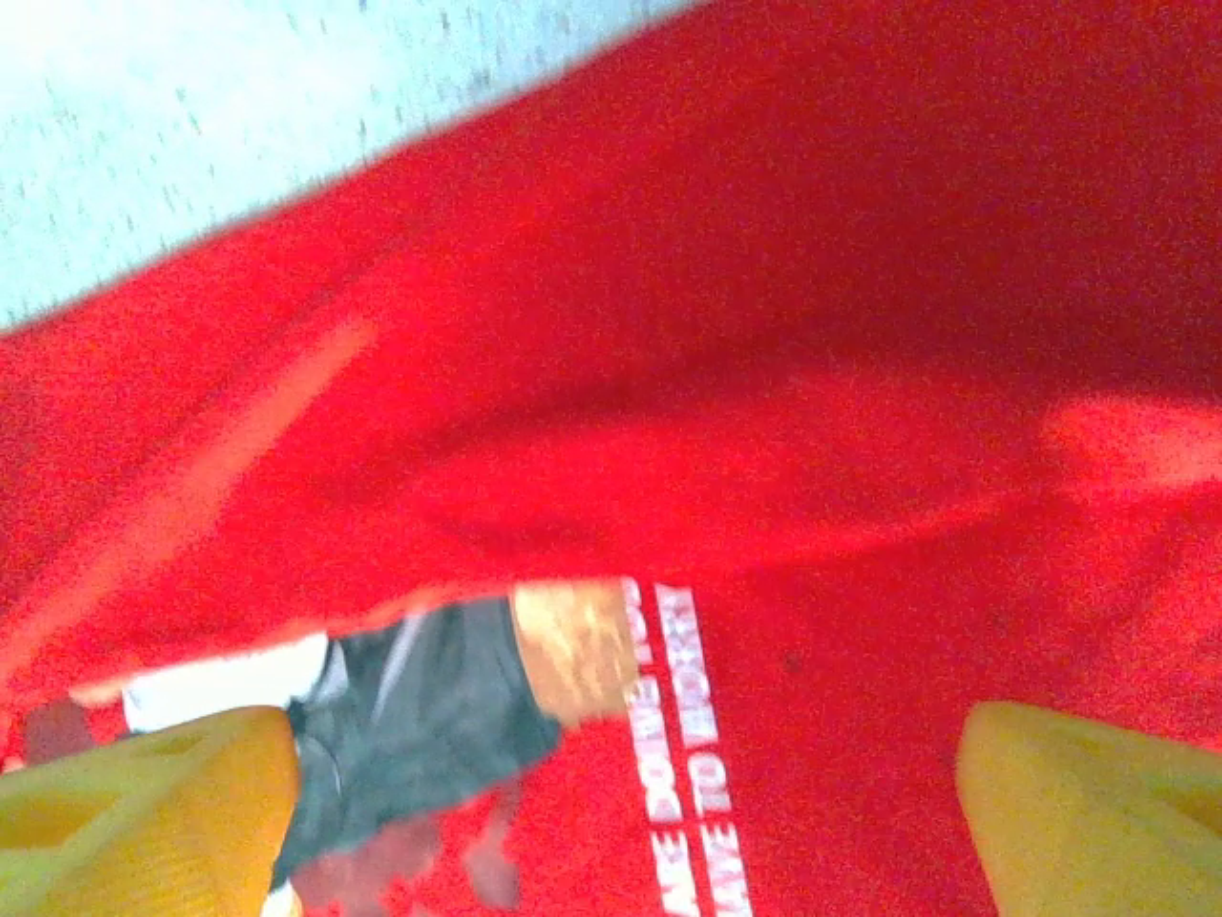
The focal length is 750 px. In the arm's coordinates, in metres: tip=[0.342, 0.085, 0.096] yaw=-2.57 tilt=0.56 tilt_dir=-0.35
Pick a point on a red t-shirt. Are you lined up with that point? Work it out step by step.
Red t-shirt: at (808, 316)
Going straight down, the gripper lands at: (755, 609)
Error right in the picture ≈ 0.013 m
Error up in the picture ≈ 0.065 m
Picture right, in the arm's axes = (cos(yaw), sin(yaw)) = (cos(-2.57), sin(-2.57)) = (-0.841, -0.541)
Picture up, in the arm's axes = (-sin(yaw), cos(yaw)) = (0.541, -0.841)
Move = error right × picture right + error up × picture up = 0.013 × (-0.841, -0.541) + 0.065 × (0.541, -0.841) = (0.024, -0.062) m
Goal = tip + move = (0.342, 0.085) + (0.024, -0.062) = (0.366, 0.023) m
Distance to move = √(0.024² + (-0.062)²) = 0.066 m
Lined up (within 0.02 m)? 0.066 ≥ 0.02, so no
